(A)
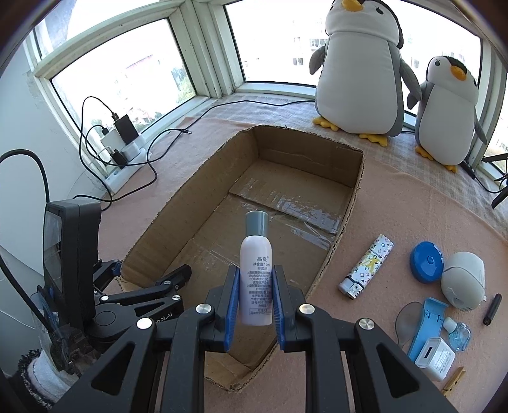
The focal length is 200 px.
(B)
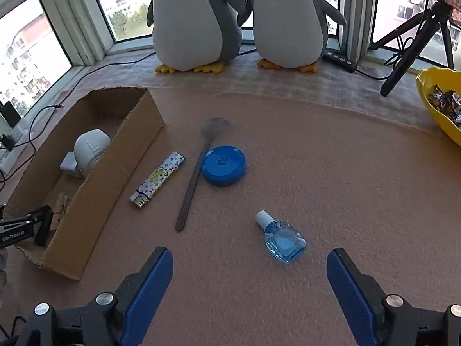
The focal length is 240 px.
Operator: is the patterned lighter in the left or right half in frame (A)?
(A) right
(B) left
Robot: A
